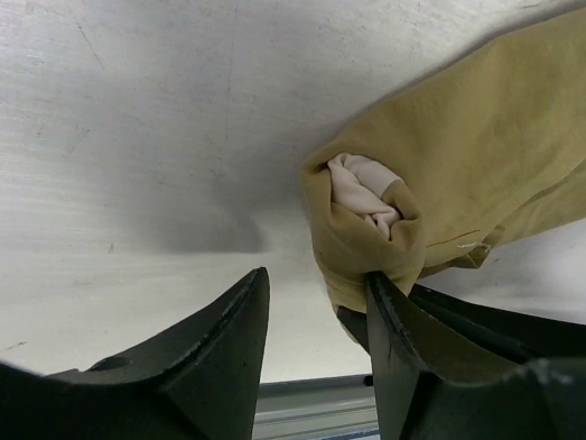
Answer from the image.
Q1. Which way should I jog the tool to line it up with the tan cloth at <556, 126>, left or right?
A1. right

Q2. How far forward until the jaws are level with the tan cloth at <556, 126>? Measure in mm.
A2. 39

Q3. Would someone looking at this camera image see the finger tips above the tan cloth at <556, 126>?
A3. no

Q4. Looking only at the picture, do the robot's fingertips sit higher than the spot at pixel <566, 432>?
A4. yes

